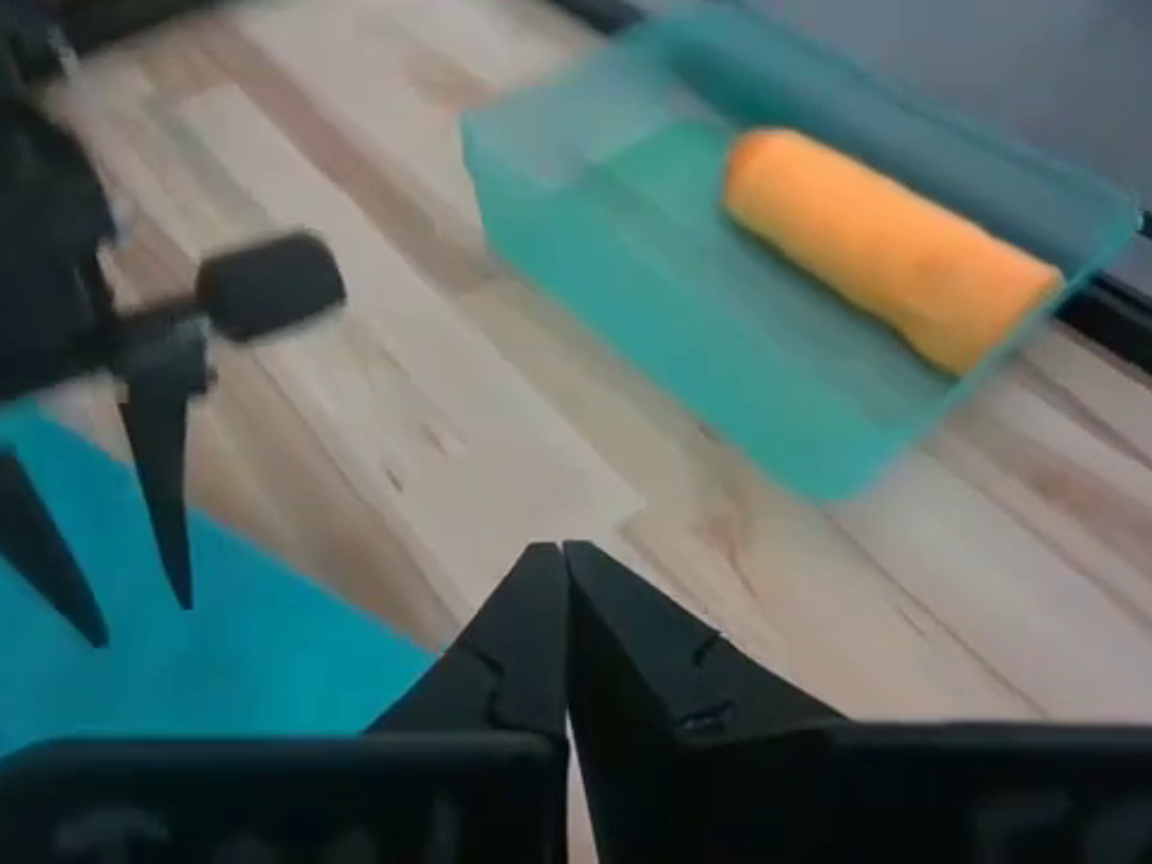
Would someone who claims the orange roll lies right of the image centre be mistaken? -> no
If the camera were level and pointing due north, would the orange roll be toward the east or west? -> east
